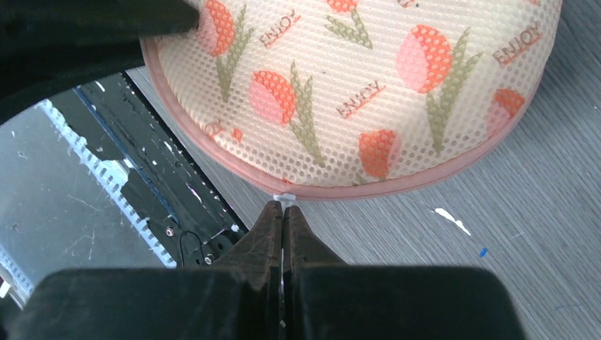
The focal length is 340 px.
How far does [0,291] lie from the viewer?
1.988 ft

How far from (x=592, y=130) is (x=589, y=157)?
0.049 feet

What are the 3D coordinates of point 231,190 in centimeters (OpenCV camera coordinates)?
(-6.1, 1.8, 29.1)

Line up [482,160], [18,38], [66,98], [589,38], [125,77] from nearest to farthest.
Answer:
1. [18,38]
2. [589,38]
3. [482,160]
4. [125,77]
5. [66,98]

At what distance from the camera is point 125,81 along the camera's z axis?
29.8 cm

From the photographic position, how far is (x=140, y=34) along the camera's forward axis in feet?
0.480

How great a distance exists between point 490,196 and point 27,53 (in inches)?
9.64

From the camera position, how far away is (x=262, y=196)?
280mm

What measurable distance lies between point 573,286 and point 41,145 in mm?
515

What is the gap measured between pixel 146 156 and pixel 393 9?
10.49 inches

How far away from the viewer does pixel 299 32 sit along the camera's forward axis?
0.147m

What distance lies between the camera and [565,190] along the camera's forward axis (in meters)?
0.190

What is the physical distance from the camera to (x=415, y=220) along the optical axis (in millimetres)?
233

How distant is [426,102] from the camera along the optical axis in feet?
0.442

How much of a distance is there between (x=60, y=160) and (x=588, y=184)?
1.564 feet

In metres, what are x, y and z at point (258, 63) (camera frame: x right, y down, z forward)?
(-0.019, -0.047, 0.149)

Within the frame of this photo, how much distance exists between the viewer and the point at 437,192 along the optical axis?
0.220 meters

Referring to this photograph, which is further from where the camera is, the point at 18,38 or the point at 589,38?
the point at 589,38

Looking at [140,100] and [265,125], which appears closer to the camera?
[265,125]

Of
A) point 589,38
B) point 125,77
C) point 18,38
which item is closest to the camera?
point 18,38

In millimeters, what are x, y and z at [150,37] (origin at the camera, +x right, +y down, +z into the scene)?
(-69, -61, 151)

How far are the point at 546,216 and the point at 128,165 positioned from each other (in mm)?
345

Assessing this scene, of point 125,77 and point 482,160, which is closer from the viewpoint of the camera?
point 482,160
